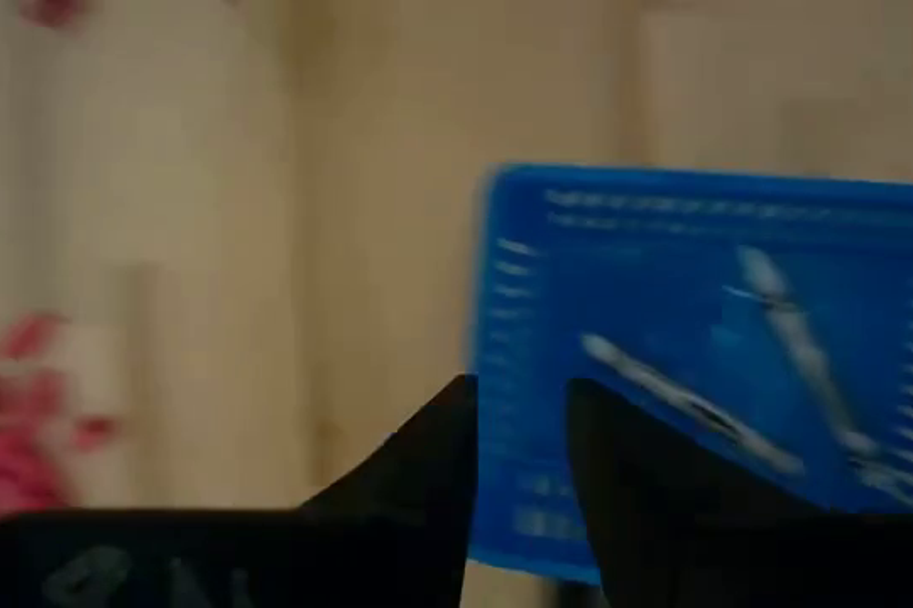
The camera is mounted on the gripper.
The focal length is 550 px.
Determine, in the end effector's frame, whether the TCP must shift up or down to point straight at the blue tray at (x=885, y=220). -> up
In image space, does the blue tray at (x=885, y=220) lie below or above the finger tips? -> Above
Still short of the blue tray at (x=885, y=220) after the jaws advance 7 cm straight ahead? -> No
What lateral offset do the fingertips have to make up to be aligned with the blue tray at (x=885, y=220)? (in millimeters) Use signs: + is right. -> +102
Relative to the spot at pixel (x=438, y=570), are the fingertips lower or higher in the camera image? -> Higher
